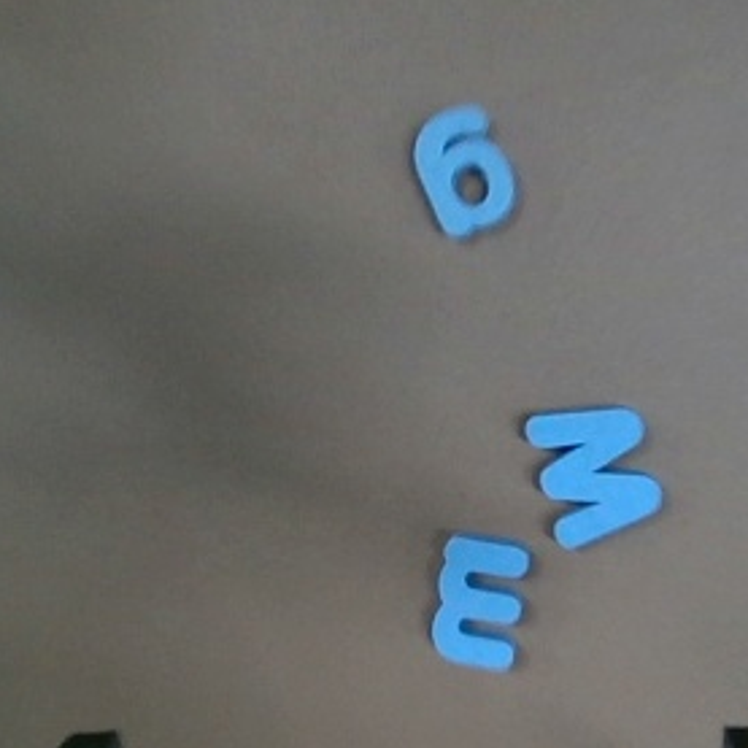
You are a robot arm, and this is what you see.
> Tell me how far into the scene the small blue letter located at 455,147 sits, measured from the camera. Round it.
29 cm
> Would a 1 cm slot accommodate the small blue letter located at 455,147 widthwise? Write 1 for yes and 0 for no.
0
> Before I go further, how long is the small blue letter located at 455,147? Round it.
3 cm
